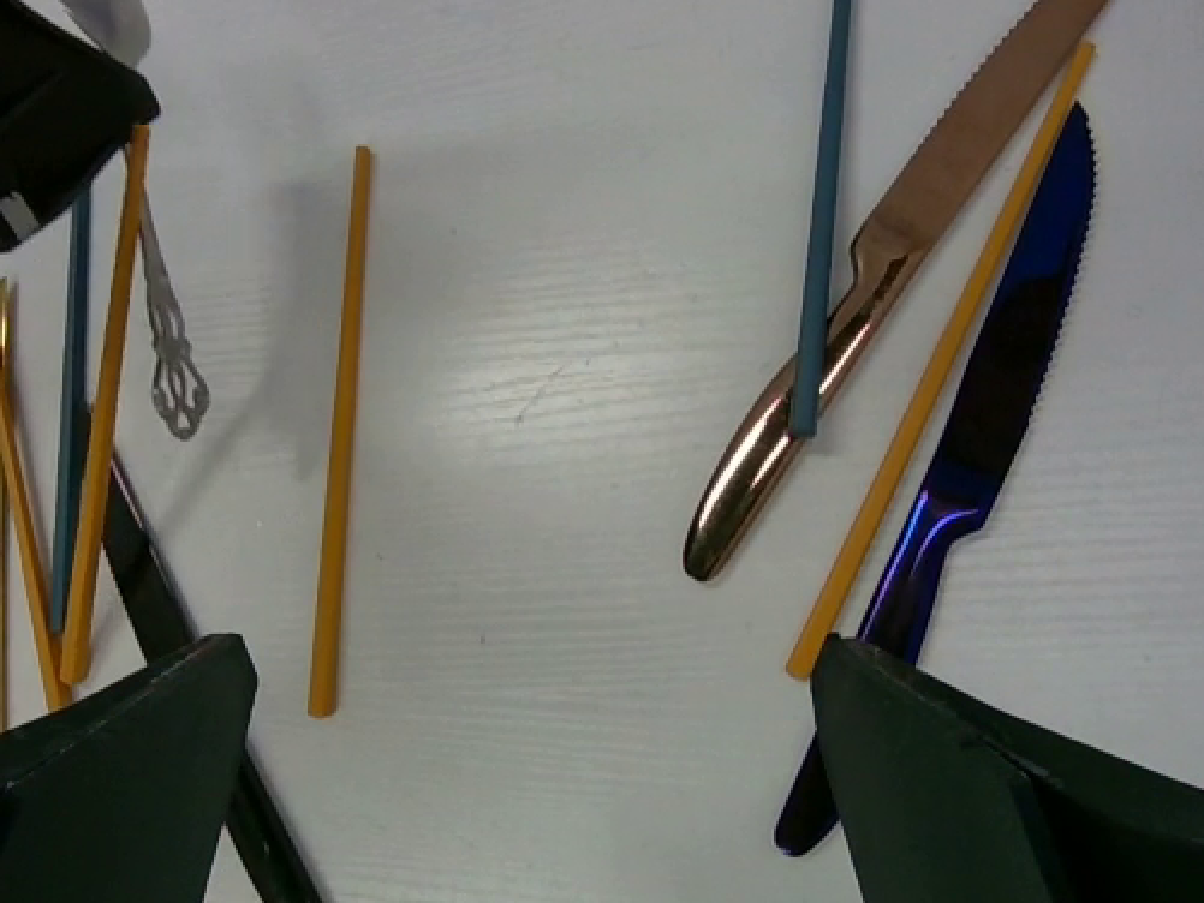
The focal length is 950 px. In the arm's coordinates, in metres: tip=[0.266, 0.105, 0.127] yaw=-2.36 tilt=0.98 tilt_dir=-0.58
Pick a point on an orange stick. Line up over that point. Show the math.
Orange stick: at (344, 419)
Going straight down, the gripper lands at: (664, 639)
Offset right in the picture ≈ -0.102 m
Offset up in the picture ≈ 0.070 m
Picture right, in the arm's axes = (cos(yaw), sin(yaw)) = (cos(-2.36), sin(-2.36)) = (-0.710, -0.704)
Picture up, in the arm's axes = (-sin(yaw), cos(yaw)) = (0.704, -0.710)
Move = offset right * picture right + offset up * picture up = -0.102 * (-0.710, -0.704) + 0.070 * (0.704, -0.710) = (0.122, 0.022) m
New position = tip + move = (0.266, 0.105) + (0.122, 0.022) = (0.388, 0.127) m
Length of the move = sqrt(0.122^2 + 0.022^2) = 0.124 m
Lined up before the move (within 0.02 m)? 0.124 >= 0.02, so no
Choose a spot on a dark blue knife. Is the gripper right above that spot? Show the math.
Dark blue knife: at (1005, 371)
Going straight down, the gripper lands at: (664, 639)
Offset right in the picture ≈ 0.092 m
Offset up in the picture ≈ 0.070 m
Picture right, in the arm's axes = (cos(yaw), sin(yaw)) = (cos(-2.36), sin(-2.36)) = (-0.710, -0.704)
Picture up, in the arm's axes = (-sin(yaw), cos(yaw)) = (0.704, -0.710)
Move = offset right * picture right + offset up * picture up = 0.092 * (-0.710, -0.704) + 0.070 * (0.704, -0.710) = (-0.016, -0.114) m
New position = tip + move = (0.266, 0.105) + (-0.016, -0.114) = (0.250, -0.009) m
Length of the move = sqrt((-0.016)^2 + (-0.114)^2) = 0.115 m
Lined up (within 0.02 m)? 0.115 >= 0.02, so no
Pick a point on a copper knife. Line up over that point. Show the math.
Copper knife: at (926, 198)
Going straight down, the gripper lands at: (664, 639)
Offset right in the picture ≈ 0.074 m
Offset up in the picture ≈ 0.120 m
Picture right, in the arm's axes = (cos(yaw), sin(yaw)) = (cos(-2.36), sin(-2.36)) = (-0.710, -0.704)
Picture up, in the arm's axes = (-sin(yaw), cos(yaw)) = (0.704, -0.710)
Move = offset right * picture right + offset up * picture up = 0.074 * (-0.710, -0.704) + 0.120 * (0.704, -0.710) = (0.032, -0.137) m
New position = tip + move = (0.266, 0.105) + (0.032, -0.137) = (0.298, -0.032) m
Length of the move = sqrt(0.032^2 + (-0.137)^2) = 0.141 m
Lined up before the move (within 0.02 m)? 0.141 >= 0.02, so no
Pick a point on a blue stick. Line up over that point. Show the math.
Blue stick: at (830, 145)
Going straight down, the gripper lands at: (664, 639)
Offset right in the picture ≈ 0.050 m
Offset up in the picture ≈ 0.137 m
Picture right, in the arm's axes = (cos(yaw), sin(yaw)) = (cos(-2.36), sin(-2.36)) = (-0.710, -0.704)
Picture up, in the arm's axes = (-sin(yaw), cos(yaw)) = (0.704, -0.710)
Move = offset right * picture right + offset up * picture up = 0.050 * (-0.710, -0.704) + 0.137 * (0.704, -0.710) = (0.061, -0.132) m
New position = tip + move = (0.266, 0.105) + (0.061, -0.132) = (0.327, -0.027) m
Length of the move = sqrt(0.061^2 + (-0.132)^2) = 0.145 m
Lined up before the move (within 0.02 m)? 0.145 >= 0.02, so no
